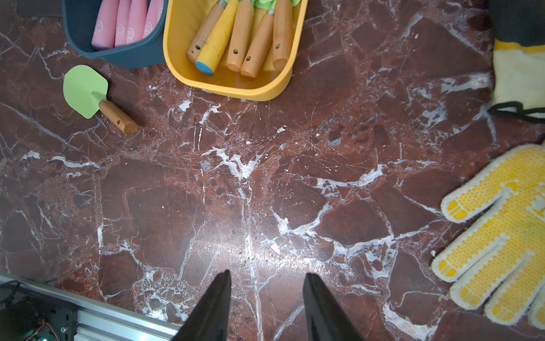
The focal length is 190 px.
I want to know how far the marble table at (265, 177) is from the camera.
1. 11.0 in
2. 6.9 in
1
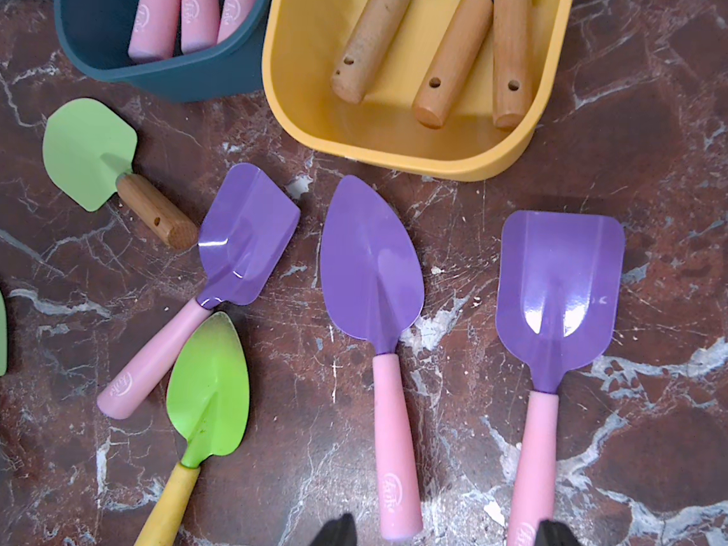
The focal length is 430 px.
I want to know how far the blue box at (109, 7) is from the camera.
1. 27.8 in
2. 54.6 in
3. 14.1 in
4. 107.5 in
3
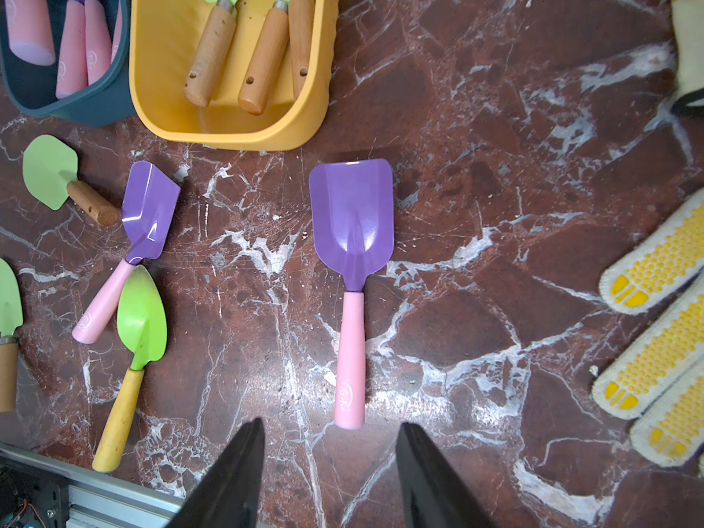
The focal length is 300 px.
I want to know how far the spot at pixel (274, 215) is from the camera.
1. 7.6 in
2. 11.0 in
2
